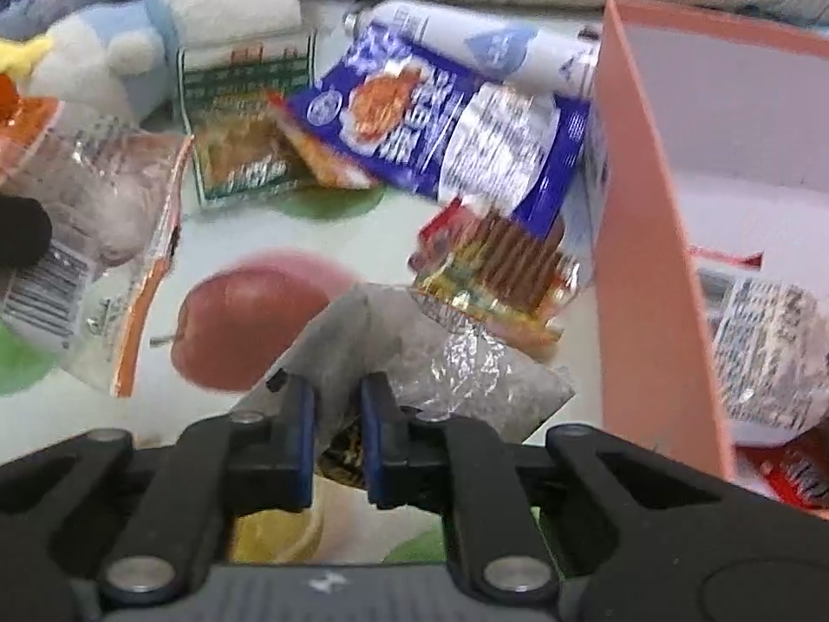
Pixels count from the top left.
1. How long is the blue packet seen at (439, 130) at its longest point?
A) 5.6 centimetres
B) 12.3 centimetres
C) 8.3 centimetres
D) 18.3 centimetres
D) 18.3 centimetres
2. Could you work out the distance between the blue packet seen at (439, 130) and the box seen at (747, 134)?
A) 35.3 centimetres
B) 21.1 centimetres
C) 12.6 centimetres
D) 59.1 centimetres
B) 21.1 centimetres
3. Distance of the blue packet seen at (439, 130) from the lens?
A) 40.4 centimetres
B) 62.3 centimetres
A) 40.4 centimetres
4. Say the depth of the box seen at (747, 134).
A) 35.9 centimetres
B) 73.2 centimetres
A) 35.9 centimetres
